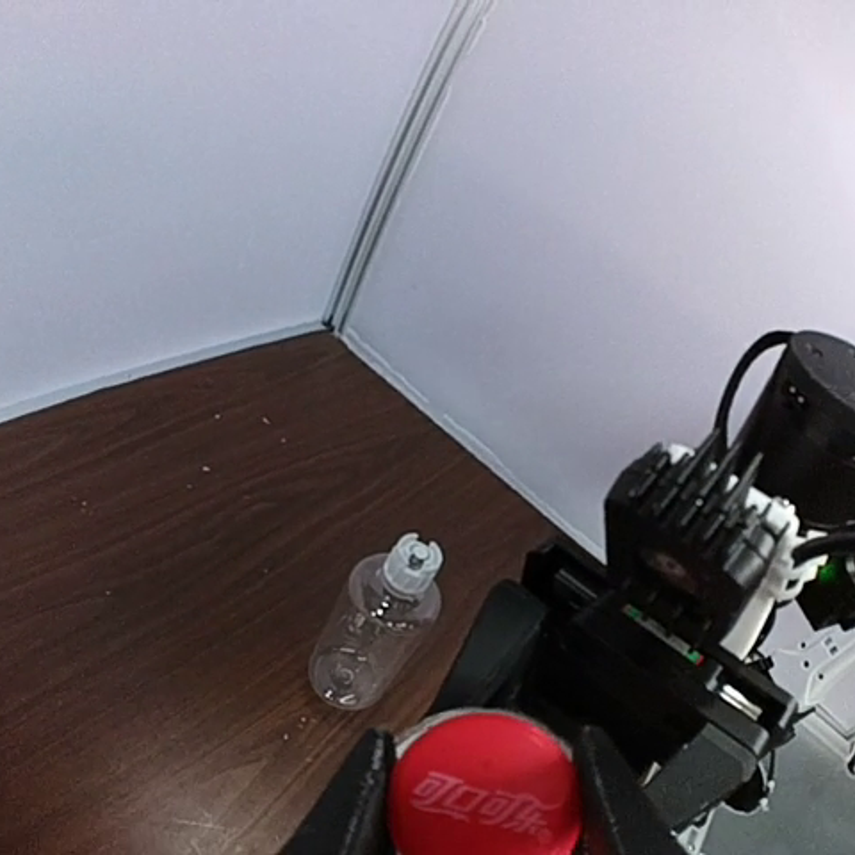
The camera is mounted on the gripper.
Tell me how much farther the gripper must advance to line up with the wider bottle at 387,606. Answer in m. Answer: Approximately 0.24 metres.
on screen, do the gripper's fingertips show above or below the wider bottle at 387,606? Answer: In the 2D image, the gripper's fingertips are below the wider bottle at 387,606.
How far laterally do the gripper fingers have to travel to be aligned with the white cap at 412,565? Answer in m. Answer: Just about 0.05 metres left.
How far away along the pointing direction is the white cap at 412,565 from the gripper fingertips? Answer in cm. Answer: Close to 25 centimetres.
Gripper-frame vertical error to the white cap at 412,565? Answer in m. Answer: In the gripper's own frame, the vertical correction needed to align with the white cap at 412,565 is 0.14 metres down.
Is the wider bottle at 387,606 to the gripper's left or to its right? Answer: Left, as far as I can tell.
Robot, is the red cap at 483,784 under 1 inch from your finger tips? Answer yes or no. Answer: Yes
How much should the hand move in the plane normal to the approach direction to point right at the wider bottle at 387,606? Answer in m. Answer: It's 0.06 metres left and 0.17 metres down in the gripper's frame.
